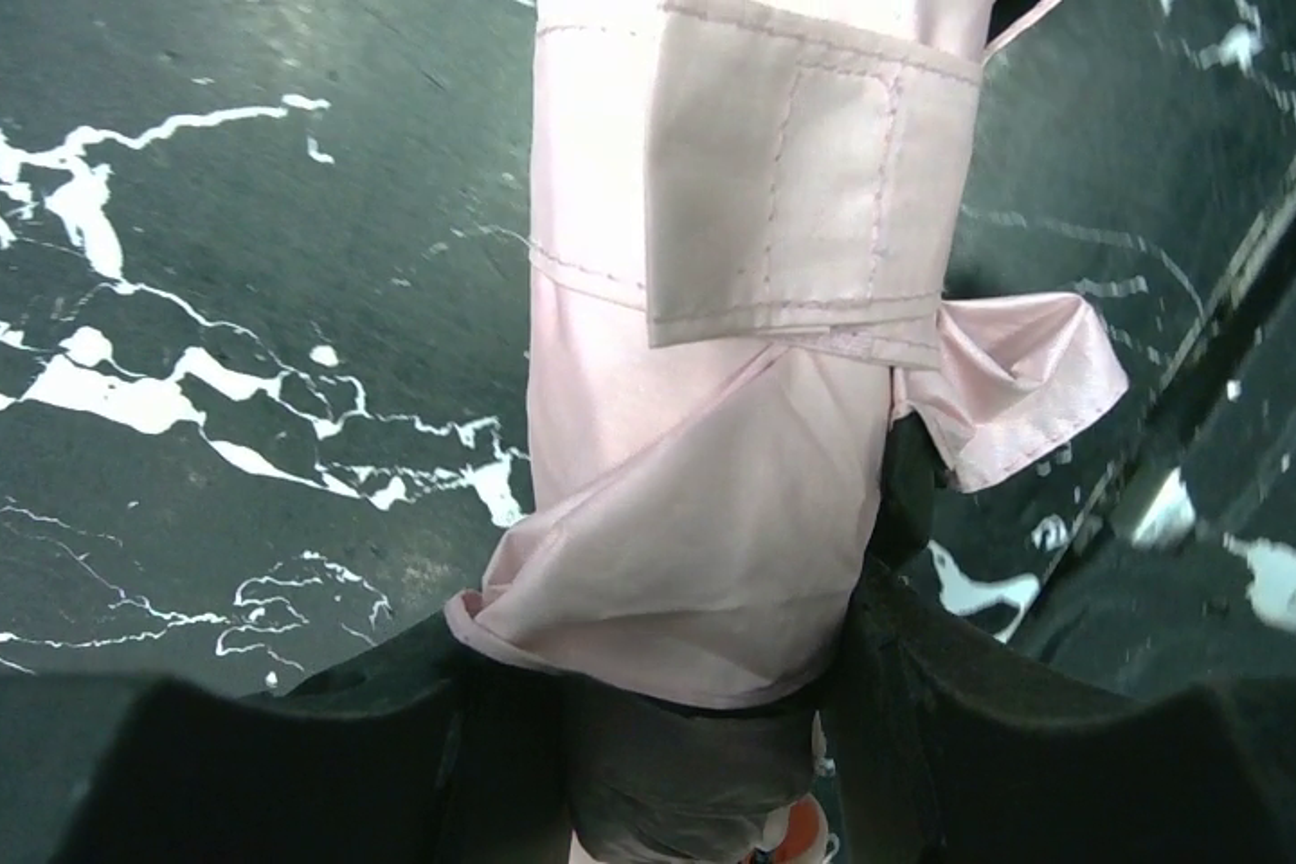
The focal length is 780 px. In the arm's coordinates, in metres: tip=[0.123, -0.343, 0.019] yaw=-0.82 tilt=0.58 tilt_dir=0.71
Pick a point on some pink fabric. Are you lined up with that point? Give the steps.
Pink fabric: pixel (751, 126)
Going straight down, the gripper lands at: (706, 532)
Offset right in the picture ≈ 0.004 m
Offset up in the picture ≈ 0.067 m
Picture right, in the arm's axes = (cos(yaw), sin(yaw)) = (cos(-0.82), sin(-0.82)) = (0.682, -0.731)
Picture up, in the arm's axes = (-sin(yaw), cos(yaw)) = (0.731, 0.682)
Move = offset right × picture right + offset up × picture up = 0.004 × (0.682, -0.731) + 0.067 × (0.731, 0.682) = (0.052, 0.043) m
New position = tip + move = (0.123, -0.343) + (0.052, 0.043) = (0.175, -0.300) m
Distance to move = √(0.052² + 0.043²) = 0.067 m
Lined up (within 0.02 m)? 0.067 ≥ 0.02, so no
